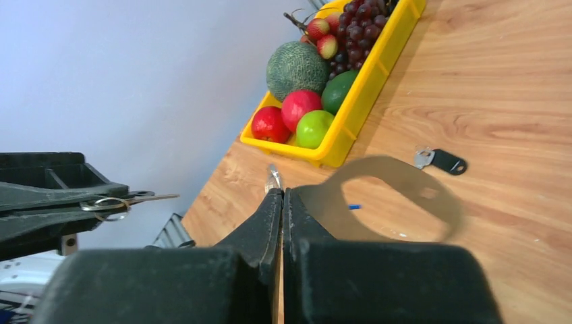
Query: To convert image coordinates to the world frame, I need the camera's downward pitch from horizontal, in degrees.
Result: 35
